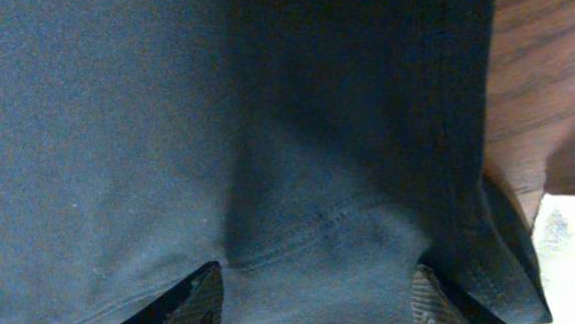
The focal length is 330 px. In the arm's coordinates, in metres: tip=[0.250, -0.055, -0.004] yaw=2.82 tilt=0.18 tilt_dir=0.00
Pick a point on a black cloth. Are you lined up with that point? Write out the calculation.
Black cloth: at (241, 126)
Going straight down, the gripper lands at: (321, 268)
Offset right in the picture ≈ -0.022 m
Offset up in the picture ≈ 0.044 m
Picture right, in the arm's axes = (cos(yaw), sin(yaw)) = (cos(2.82), sin(2.82)) = (-0.949, 0.316)
Picture up, in the arm's axes = (-sin(yaw), cos(yaw)) = (-0.316, -0.949)
Move = offset right × picture right + offset up × picture up = -0.022 × (-0.949, 0.316) + 0.044 × (-0.316, -0.949) = (0.007, -0.049) m
Target = tip + move = (0.250, -0.055) + (0.007, -0.049) = (0.257, -0.104) m
Length of the move = √(0.007² + (-0.049)²) = 0.049 m
Lined up (within 0.02 m)? 0.049 ≥ 0.02, so no
